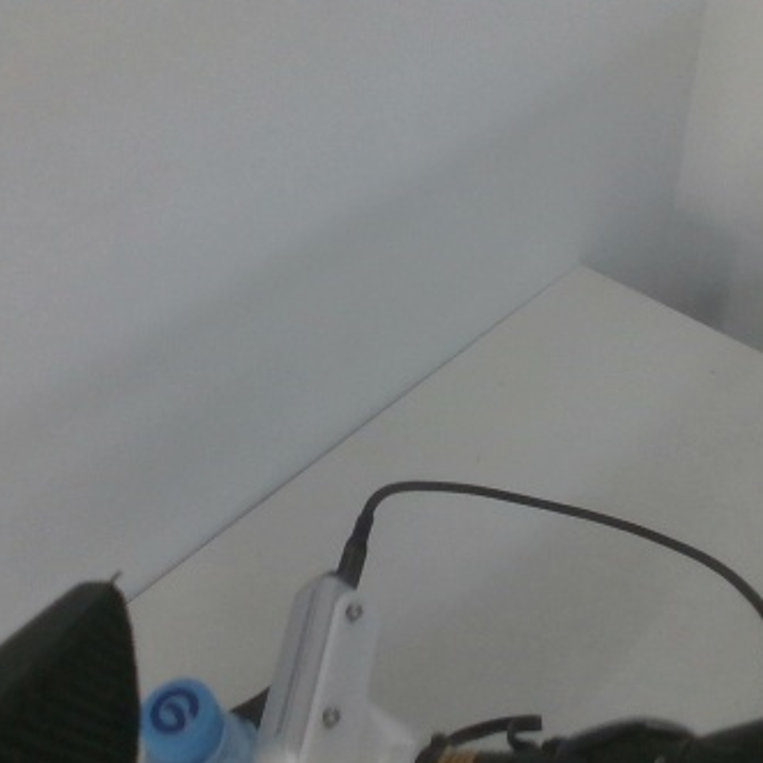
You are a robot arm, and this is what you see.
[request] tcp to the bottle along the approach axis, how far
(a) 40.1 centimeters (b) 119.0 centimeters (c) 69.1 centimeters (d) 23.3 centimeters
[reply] d
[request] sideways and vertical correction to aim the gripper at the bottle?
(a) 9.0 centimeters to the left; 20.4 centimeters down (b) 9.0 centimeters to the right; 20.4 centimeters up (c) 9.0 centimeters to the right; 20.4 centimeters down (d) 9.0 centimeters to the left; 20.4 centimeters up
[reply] a
